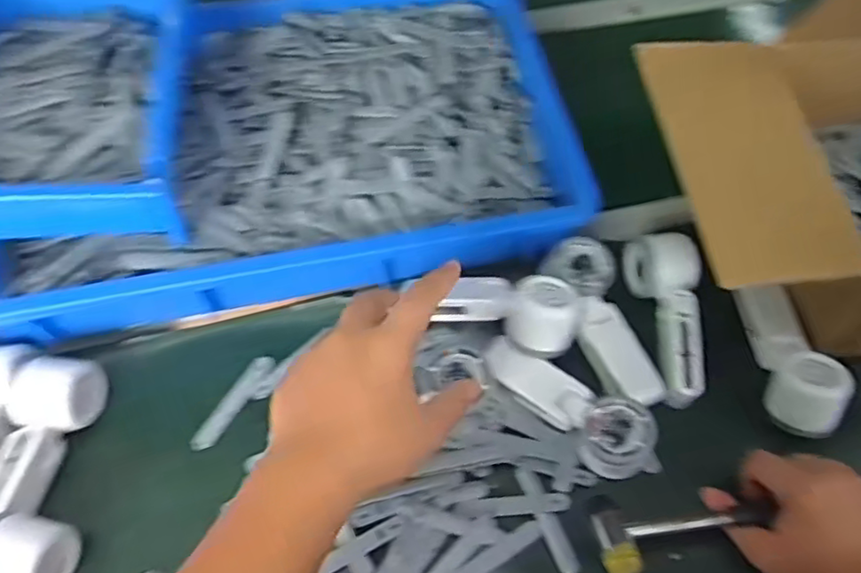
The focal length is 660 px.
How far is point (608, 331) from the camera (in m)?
0.596
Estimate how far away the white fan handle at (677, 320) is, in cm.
62.2
